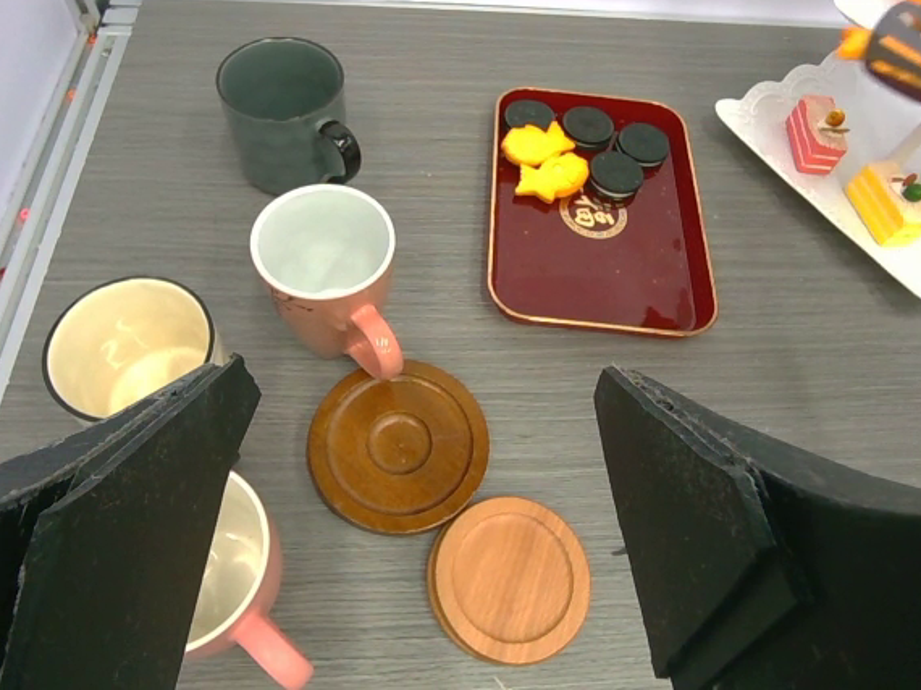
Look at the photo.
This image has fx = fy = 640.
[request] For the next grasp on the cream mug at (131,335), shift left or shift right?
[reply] Left
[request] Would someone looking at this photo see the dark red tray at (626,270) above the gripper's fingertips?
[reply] Yes
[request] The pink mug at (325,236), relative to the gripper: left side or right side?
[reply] Left
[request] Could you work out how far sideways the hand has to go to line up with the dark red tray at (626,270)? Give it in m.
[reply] 0.151 m to the right
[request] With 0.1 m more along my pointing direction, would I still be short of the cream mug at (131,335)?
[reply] Yes
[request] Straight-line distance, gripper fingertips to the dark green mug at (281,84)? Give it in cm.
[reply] 40.8 cm
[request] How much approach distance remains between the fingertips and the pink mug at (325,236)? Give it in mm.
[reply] 213 mm
